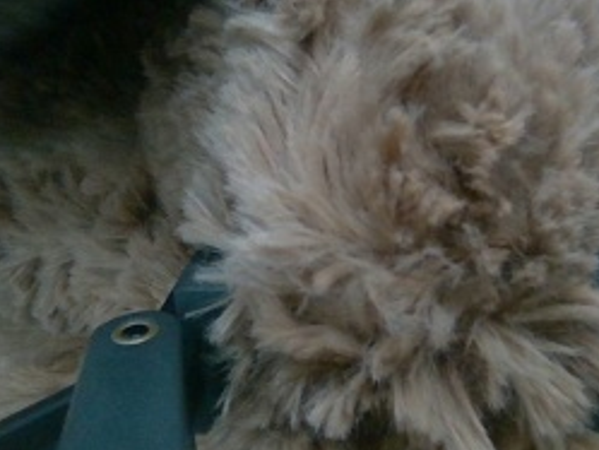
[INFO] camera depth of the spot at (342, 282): 7.2 cm.
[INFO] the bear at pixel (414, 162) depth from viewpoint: 7.2 cm.
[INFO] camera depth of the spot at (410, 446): 7.1 cm.
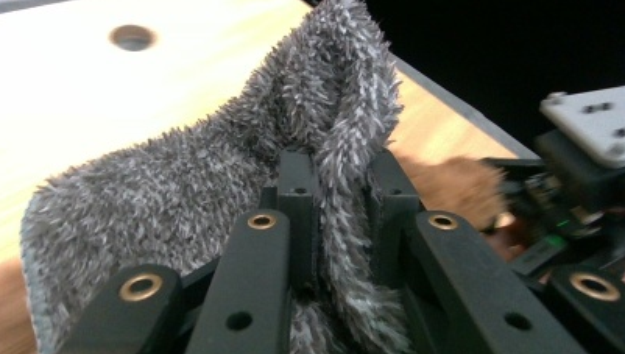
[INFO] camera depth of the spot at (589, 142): 16.5 cm.
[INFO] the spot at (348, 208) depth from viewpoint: 9.2 cm.
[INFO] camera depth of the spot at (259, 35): 42.5 cm.
